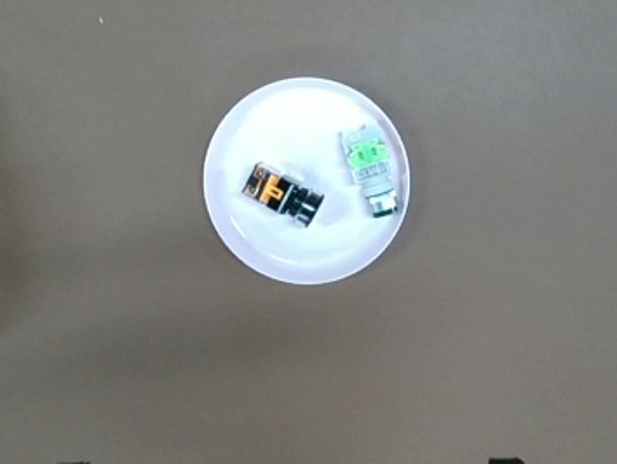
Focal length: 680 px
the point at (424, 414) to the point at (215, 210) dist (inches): 10.9
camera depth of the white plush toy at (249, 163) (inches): Can't see any white plush toy
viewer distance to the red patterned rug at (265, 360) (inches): No red patterned rug visible
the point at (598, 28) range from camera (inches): 22.7
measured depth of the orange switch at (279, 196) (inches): 23.1
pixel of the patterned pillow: Not visible
